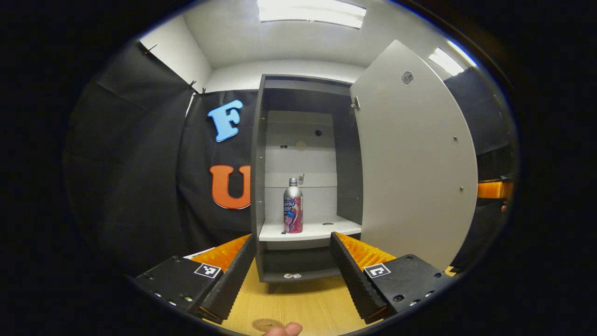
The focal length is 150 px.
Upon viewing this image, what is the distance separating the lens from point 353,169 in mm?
537

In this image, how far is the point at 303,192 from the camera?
2.200ft

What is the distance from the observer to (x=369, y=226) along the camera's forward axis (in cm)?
39.3

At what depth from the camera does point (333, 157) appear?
2.352 feet

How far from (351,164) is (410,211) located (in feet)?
1.07

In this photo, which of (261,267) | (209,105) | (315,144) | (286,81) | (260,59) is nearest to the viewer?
(261,267)

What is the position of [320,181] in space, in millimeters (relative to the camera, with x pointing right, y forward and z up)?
(108, 687, -63)

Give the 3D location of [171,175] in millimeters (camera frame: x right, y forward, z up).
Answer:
(-772, 671, -44)

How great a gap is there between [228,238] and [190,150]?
2.226 feet

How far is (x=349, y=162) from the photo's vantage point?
1.870 ft

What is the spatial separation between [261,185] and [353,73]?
6.328ft

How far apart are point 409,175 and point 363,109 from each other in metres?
0.30

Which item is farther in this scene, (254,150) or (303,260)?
(303,260)

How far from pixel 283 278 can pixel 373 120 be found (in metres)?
0.66

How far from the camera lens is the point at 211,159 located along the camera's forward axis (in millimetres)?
822

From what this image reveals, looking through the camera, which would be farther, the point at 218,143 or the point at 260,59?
the point at 260,59

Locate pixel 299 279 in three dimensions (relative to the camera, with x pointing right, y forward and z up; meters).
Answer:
(0.007, 0.377, -0.425)

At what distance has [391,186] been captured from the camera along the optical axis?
0.33 m

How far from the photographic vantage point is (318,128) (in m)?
0.73

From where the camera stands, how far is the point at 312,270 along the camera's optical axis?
17.08 inches

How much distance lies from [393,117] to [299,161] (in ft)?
1.53

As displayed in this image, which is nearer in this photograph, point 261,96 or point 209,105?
point 261,96

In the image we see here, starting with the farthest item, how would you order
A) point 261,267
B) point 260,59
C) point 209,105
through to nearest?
point 260,59
point 209,105
point 261,267
